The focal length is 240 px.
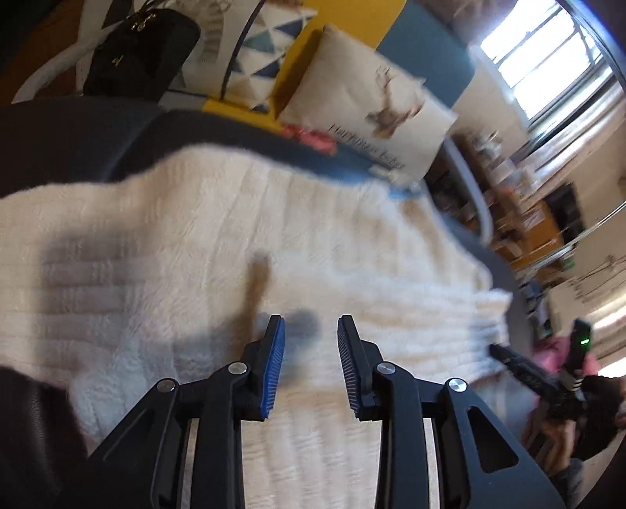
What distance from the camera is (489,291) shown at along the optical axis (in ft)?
0.96

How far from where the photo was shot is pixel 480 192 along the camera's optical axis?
61.6 cm

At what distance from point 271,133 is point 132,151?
0.470 feet

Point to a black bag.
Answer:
[141, 51]

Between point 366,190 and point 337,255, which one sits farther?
point 366,190

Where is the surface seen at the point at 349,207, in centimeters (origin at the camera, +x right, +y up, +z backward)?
(3.5, 4.7, -20.3)

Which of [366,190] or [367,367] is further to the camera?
[366,190]

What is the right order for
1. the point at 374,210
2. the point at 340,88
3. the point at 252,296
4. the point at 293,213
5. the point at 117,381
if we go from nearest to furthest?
the point at 117,381 < the point at 252,296 < the point at 293,213 < the point at 374,210 < the point at 340,88

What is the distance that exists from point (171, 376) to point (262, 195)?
131 mm

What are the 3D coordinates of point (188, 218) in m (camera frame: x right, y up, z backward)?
(-0.071, 0.026, -0.129)

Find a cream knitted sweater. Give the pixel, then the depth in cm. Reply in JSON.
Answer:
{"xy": [235, 243], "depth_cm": 14.5}

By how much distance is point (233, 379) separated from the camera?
71 mm

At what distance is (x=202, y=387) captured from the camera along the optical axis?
70 mm

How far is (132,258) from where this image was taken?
110 mm

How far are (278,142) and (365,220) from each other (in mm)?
120

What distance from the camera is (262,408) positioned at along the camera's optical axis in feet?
0.21

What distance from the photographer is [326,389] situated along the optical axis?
13.2 cm

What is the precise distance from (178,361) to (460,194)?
1447 millimetres

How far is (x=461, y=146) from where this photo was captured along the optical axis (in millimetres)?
979
